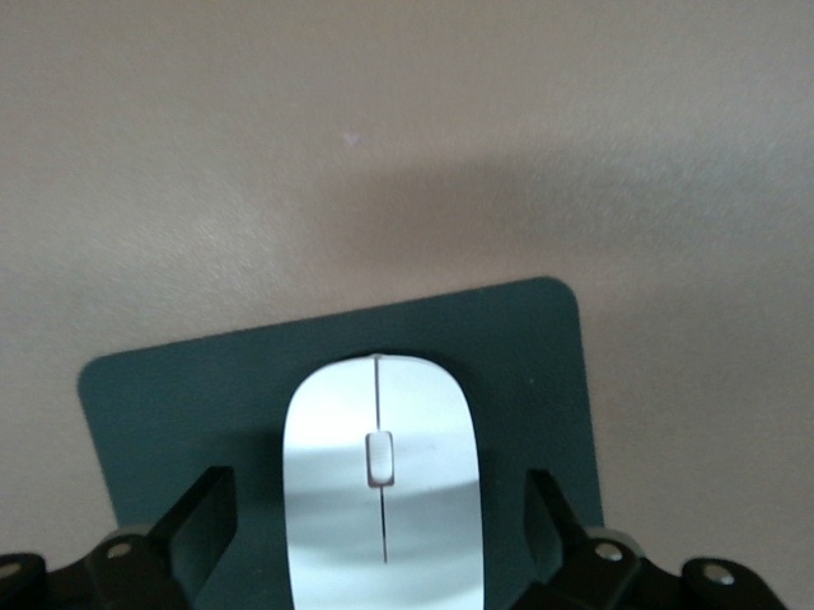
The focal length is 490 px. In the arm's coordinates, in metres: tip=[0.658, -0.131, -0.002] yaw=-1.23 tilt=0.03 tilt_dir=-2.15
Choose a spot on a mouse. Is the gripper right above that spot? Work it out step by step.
Mouse: pixel (380, 478)
Where the gripper would land: (380, 496)
Error right in the image ≈ 0.002 m
Error up in the image ≈ 0.018 m
Image right, in the arm's axes = (cos(yaw), sin(yaw)) = (cos(-1.23), sin(-1.23)) = (0.334, -0.942)
Image up, in the arm's axes = (-sin(yaw), cos(yaw)) = (0.942, 0.334)
Move = error right × image right + error up × image up = 0.002 × (0.334, -0.942) + 0.018 × (0.942, 0.334) = (0.018, 0.004) m
New position = tip + move = (0.658, -0.131) + (0.018, 0.004) = (0.676, -0.127) m
Length of the move = √(0.018² + 0.004²) = 0.018 m
Lined up (within 0.02 m)? 0.018 < 0.02, so yes
